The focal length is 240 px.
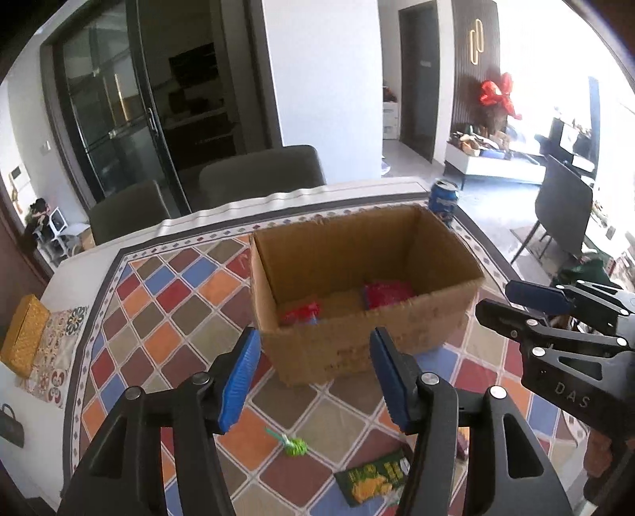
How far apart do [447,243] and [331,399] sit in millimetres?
243

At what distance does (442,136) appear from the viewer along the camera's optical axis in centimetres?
208.2

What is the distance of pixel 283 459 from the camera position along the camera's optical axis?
227 millimetres

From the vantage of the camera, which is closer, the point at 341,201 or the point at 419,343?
the point at 419,343

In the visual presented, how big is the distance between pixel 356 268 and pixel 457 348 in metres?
0.198

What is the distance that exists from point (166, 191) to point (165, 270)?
125.0 cm

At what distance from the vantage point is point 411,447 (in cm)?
21.4

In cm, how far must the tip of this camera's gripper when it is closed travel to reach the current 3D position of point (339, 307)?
24.4

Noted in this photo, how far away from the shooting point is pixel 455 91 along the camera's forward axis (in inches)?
62.96

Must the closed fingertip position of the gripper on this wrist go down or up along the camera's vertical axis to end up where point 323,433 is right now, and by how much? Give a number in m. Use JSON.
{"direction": "down", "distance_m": 0.165}

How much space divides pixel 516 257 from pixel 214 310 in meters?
1.788

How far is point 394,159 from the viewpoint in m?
2.580

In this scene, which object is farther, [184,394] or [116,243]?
[116,243]

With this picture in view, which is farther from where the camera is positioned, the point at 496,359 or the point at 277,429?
the point at 496,359

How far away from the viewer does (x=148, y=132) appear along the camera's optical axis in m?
1.078

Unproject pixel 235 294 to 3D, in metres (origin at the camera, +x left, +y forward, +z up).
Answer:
(0.139, 0.416, -0.044)

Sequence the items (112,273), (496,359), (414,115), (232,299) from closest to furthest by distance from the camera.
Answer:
1. (496,359)
2. (232,299)
3. (112,273)
4. (414,115)

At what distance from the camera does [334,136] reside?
4.095 ft

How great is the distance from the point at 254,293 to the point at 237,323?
184 millimetres

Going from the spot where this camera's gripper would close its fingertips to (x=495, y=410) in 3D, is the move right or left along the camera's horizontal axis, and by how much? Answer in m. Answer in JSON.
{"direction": "right", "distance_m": 0.058}

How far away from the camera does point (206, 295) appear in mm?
421

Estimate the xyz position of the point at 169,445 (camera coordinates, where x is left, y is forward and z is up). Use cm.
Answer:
(20.4, 23.1, -24.8)

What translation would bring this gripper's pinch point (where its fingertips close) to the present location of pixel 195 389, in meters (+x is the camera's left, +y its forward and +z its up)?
(0.040, -0.063, -0.006)

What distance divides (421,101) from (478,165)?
1.307 m

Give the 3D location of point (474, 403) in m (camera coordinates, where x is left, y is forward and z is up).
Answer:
(-0.056, 0.062, -0.047)

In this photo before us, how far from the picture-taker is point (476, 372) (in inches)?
10.68

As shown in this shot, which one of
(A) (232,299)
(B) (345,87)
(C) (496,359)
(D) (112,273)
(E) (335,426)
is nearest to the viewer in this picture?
(E) (335,426)
